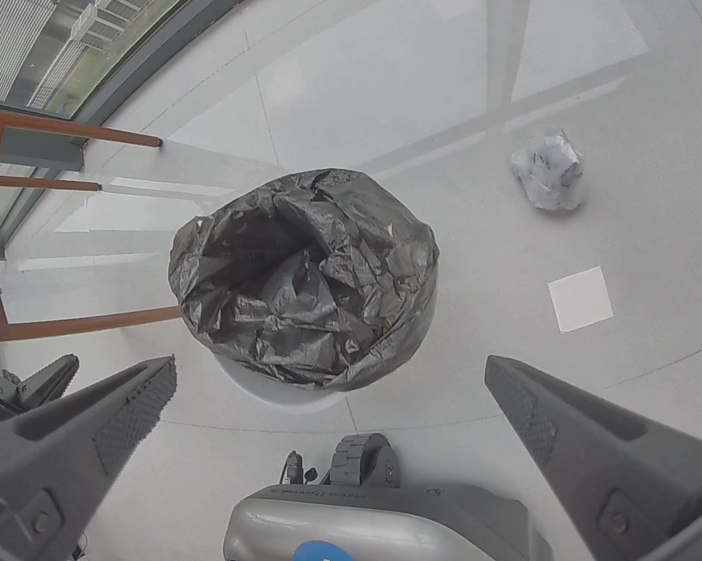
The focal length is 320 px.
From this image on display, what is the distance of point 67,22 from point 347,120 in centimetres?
73.9

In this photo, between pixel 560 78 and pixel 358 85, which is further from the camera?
pixel 358 85

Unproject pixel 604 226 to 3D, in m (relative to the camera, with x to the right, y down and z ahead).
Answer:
(0.354, -0.058, 0.378)

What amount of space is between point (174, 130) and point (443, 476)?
905mm

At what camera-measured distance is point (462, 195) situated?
44.6cm

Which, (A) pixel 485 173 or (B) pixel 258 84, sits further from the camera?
(B) pixel 258 84

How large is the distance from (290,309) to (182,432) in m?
0.776

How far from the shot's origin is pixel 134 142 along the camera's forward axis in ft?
1.940

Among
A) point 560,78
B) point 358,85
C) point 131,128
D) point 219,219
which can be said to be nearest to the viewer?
point 219,219

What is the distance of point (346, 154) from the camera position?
0.496 meters

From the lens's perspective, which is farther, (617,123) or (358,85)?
(358,85)

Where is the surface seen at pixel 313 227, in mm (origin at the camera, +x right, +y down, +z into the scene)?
(-34, -46, 281)

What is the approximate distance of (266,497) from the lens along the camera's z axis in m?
0.404

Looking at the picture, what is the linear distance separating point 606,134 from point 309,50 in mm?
508

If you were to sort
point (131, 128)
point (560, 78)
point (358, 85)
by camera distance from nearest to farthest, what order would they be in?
point (560, 78), point (358, 85), point (131, 128)

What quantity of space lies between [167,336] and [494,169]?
2.634 feet

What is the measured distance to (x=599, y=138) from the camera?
354mm

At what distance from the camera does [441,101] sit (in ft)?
1.389

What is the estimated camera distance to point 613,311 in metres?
0.394

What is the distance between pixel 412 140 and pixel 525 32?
9.72 inches

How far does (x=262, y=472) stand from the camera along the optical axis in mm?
696

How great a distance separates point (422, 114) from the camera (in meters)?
0.439

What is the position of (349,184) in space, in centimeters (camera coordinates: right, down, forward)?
(-0.1, -8.9, 29.4)
